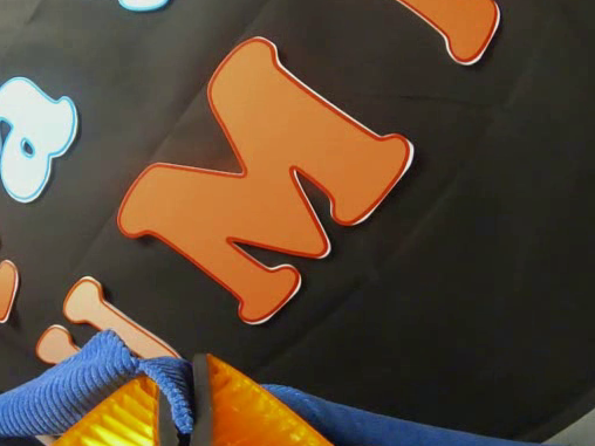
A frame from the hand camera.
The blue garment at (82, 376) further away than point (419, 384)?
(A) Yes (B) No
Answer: (B)
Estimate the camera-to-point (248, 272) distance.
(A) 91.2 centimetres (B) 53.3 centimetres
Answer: (B)
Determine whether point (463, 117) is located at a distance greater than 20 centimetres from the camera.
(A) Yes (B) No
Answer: (A)
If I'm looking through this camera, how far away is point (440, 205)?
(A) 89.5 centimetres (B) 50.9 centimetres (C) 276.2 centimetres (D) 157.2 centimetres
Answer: (B)
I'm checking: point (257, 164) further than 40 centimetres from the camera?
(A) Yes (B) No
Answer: (A)
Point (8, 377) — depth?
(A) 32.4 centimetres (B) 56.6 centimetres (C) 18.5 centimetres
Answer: (B)
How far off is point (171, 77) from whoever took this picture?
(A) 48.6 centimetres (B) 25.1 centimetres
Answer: (A)
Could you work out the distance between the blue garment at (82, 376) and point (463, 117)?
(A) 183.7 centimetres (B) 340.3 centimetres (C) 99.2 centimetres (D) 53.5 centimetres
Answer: (D)
